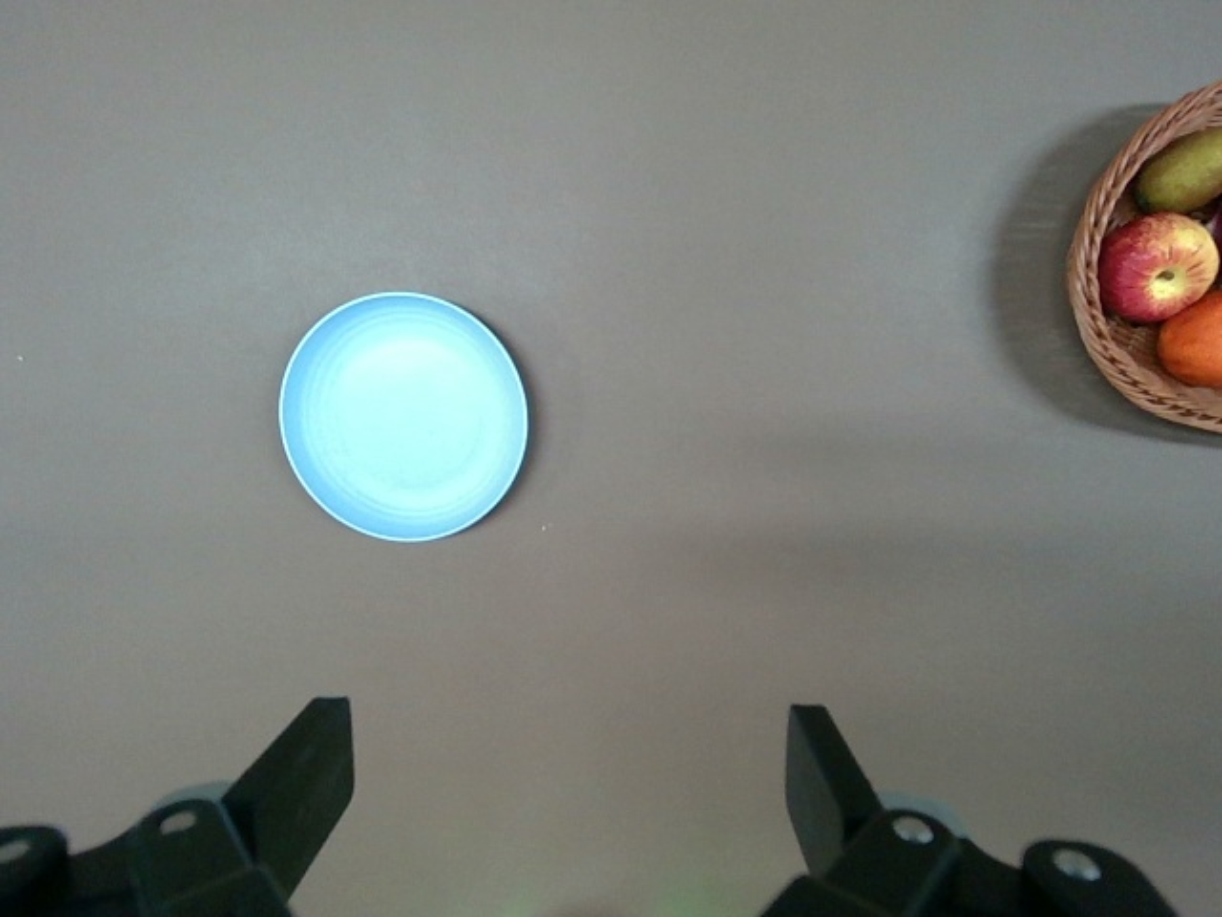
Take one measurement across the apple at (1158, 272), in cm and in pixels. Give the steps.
Real span ≈ 7.4 cm
Endpoints: (1158, 213), (1158, 319)
Span in pixels = 319 − 213 = 106 px
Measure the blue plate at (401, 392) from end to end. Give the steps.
Real span ≈ 19.9 cm
Endpoints: (279, 416), (526, 416)
Span in pixels = 526 − 279 = 247 px
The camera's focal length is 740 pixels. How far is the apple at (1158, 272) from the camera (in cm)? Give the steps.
Distance from the camera = focal length × real span / span in pixels = 740 × 7.4 / 106 = 51.7 cm
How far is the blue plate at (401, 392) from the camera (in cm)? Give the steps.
Distance from the camera = focal length × real span / span in pixels = 740 × 19.9 / 247 = 59.6 cm
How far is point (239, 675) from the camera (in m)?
0.655
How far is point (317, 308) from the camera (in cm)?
60.1
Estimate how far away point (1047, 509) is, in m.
0.620
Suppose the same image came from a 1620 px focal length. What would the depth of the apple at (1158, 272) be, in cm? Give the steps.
Distance from the camera = focal length × real span / span in pixels = 1620 × 7.4 / 106 = 113.1 cm
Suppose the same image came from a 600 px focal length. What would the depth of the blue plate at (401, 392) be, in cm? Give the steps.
Distance from the camera = focal length × real span / span in pixels = 600 × 19.9 / 247 = 48.3 cm
